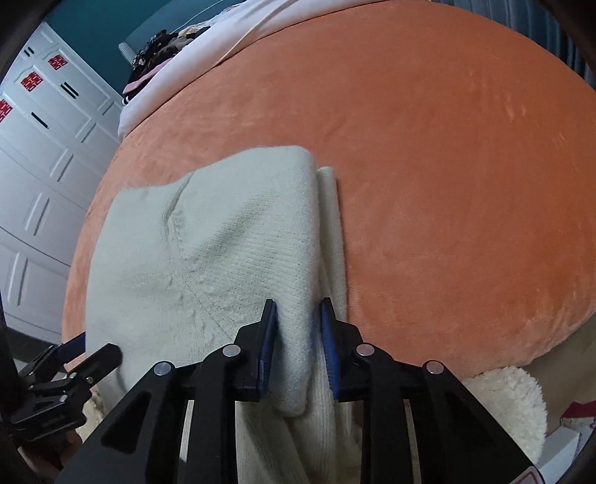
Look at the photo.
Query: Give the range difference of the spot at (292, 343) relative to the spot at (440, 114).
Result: -64mm
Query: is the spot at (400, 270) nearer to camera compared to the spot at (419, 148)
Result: Yep
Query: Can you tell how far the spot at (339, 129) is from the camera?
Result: 210mm
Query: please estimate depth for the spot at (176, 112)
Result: 527mm
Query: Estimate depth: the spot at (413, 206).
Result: 151mm
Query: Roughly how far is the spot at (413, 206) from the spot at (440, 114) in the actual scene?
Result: 123mm
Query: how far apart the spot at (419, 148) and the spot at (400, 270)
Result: 112mm
